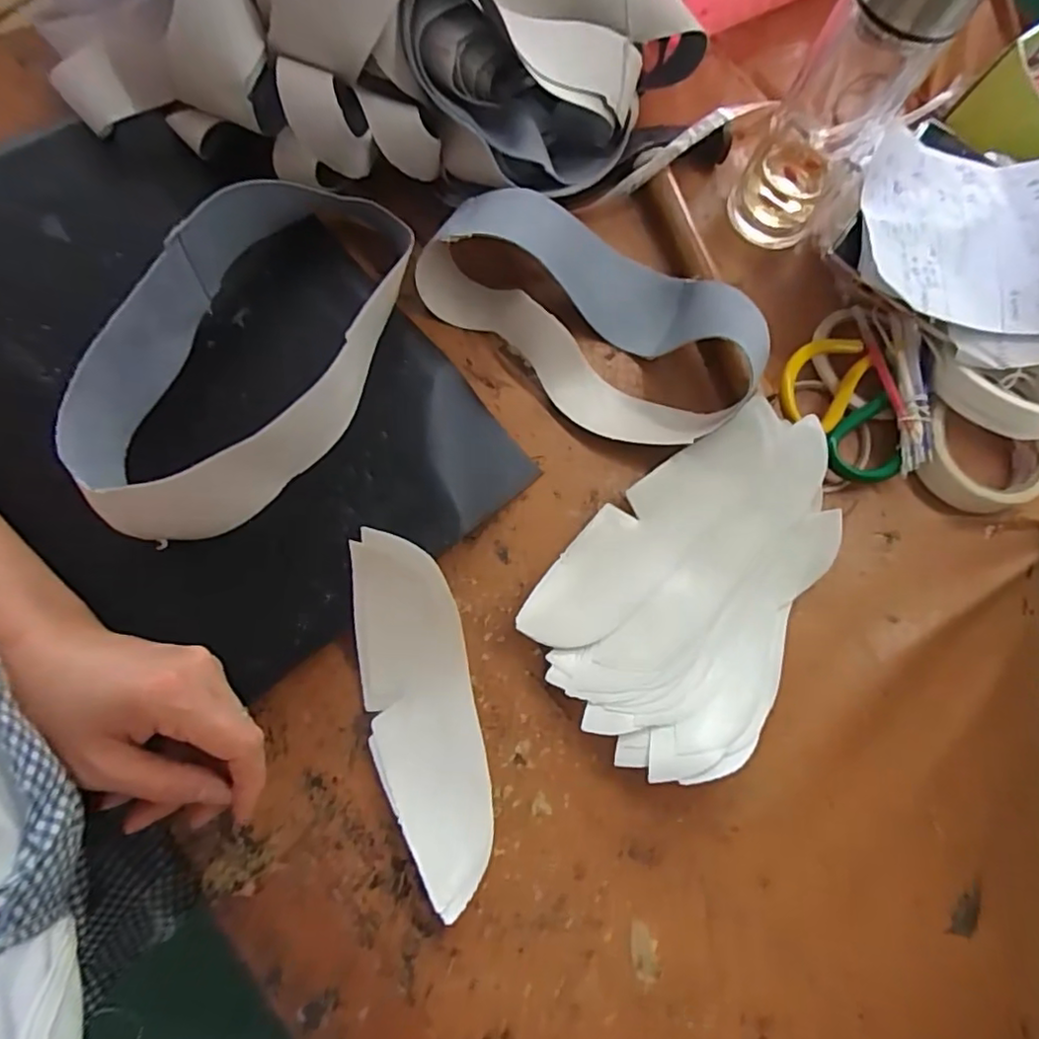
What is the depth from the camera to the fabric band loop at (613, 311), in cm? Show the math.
Edge pixels: (429, 240), (752, 396)
True size across the view: about 24.5 cm
Size in pixels = sqrt((752 - 429)^2 + (396 - 240)^2) = 359 px
Focal length: about 610 px
Distance = focal length * true size / size in pixels = 610 * 24.5 / 359 = 41.6 cm
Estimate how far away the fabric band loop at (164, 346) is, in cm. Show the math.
Edge pixels: (361, 197), (120, 533)
True size across the view: about 24.6 cm
Size in pixels = sqrt((361 - 120)^2 + (533 - 197)^2) = 413 px
Distance = focal length * true size / size in pixels = 610 * 24.6 / 413 = 36.3 cm
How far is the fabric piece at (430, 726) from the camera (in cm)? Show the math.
Edge pixels: (379, 530), (452, 925)
True size across the view: about 22.2 cm
Size in pixels = sqrt((452 - 379)^2 + (925 - 530)^2) = 402 px
Distance = focal length * true size / size in pixels = 610 * 22.2 / 402 = 33.7 cm
